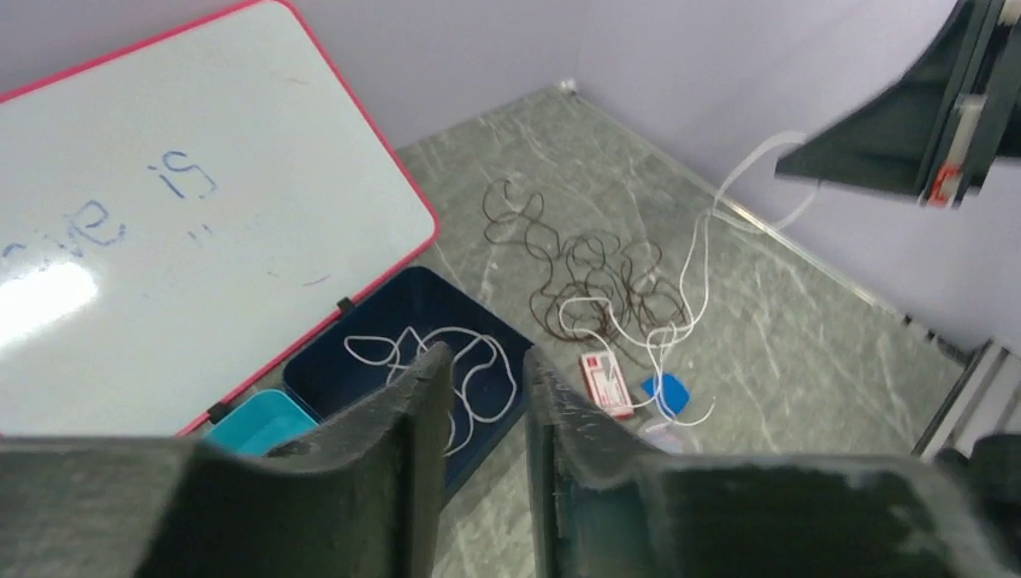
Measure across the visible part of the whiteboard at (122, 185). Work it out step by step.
Physical size: about 29.6 cm
Endpoints: (49, 79), (254, 376)
Apparent size = sqrt((254 - 49)^2 + (376 - 79)^2) = 361 px
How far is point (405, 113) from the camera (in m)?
0.73
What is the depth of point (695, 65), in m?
0.74
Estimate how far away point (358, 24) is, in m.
0.60
